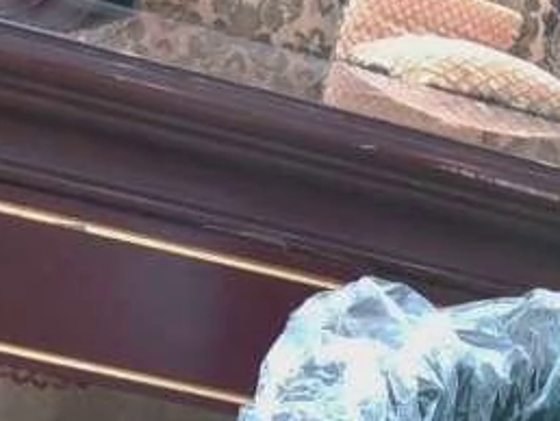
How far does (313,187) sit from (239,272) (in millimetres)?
70

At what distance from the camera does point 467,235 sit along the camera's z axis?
20.41 inches

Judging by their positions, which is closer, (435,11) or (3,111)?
(3,111)

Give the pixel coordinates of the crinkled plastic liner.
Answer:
(409, 376)

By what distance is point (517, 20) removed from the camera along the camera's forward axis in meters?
2.186

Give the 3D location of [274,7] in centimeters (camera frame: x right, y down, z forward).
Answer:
(-1.6, -47.5, 213.0)

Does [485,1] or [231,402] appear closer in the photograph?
[231,402]

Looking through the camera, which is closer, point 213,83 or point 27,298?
point 213,83

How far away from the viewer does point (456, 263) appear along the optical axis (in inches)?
20.80

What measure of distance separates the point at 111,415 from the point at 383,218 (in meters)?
0.698

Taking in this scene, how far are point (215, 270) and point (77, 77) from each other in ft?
0.463

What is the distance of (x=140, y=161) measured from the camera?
49.8cm

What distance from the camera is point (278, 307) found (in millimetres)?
530

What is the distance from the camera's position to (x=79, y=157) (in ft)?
1.628

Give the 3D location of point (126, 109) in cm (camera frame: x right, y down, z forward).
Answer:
(-8.3, -5.4, 47.1)

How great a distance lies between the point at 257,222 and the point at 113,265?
9.1cm

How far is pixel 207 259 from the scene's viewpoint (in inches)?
20.54

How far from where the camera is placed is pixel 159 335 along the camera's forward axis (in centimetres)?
53.0
